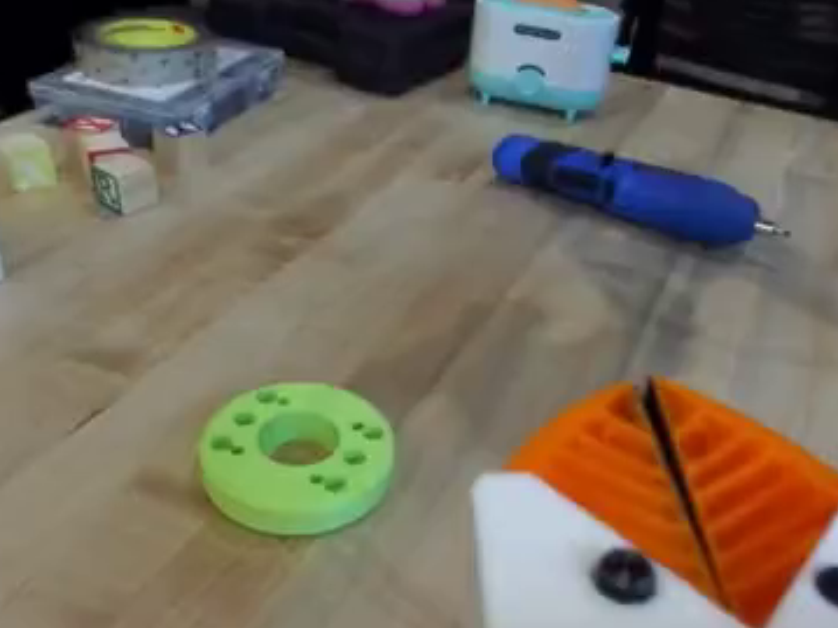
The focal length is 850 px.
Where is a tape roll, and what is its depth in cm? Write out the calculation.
Location: (136, 50)
Opposite edges: (75, 51), (206, 51)
Apparent span = 206 - 75 = 131 px
Actual span ~ 10.2 cm
Distance = focal length * actual span / apparent span = 850 * 10.2 / 131 = 66.2 cm
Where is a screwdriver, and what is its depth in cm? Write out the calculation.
Location: (687, 206)
Opposite edges: (494, 158), (786, 232)
Apparent span = sqrt((786 - 494)**2 + (232 - 158)**2) = 301 px
Actual span ~ 22.9 cm
Distance = focal length * actual span / apparent span = 850 * 22.9 / 301 = 64.7 cm
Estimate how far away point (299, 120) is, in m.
0.753
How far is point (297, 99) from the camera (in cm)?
78.9
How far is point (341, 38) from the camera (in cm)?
80.0
